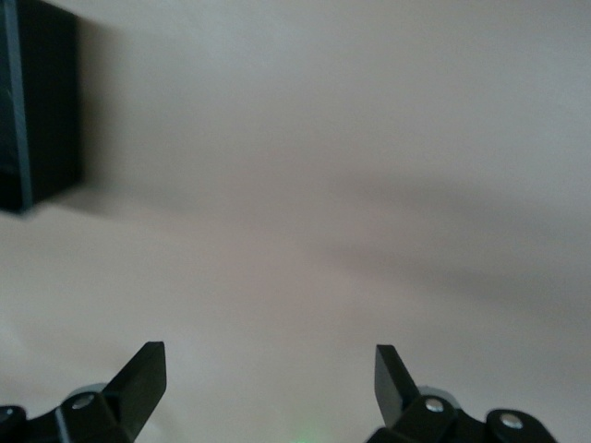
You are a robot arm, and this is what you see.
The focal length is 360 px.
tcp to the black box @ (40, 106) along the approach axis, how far Approximately 25.7 centimetres.
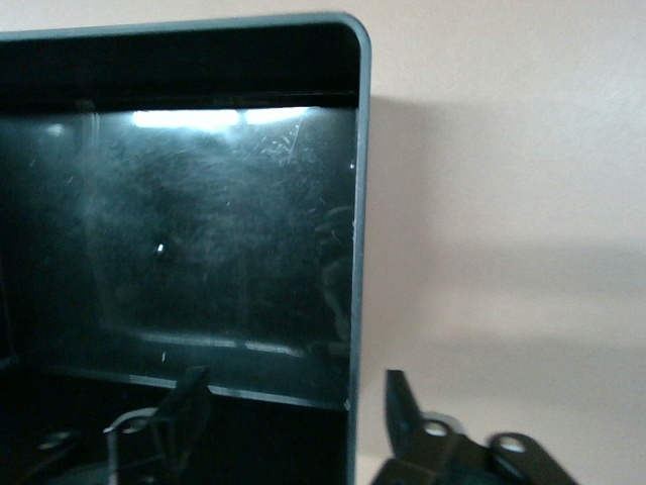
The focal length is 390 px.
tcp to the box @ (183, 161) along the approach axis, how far Approximately 12.1 centimetres.
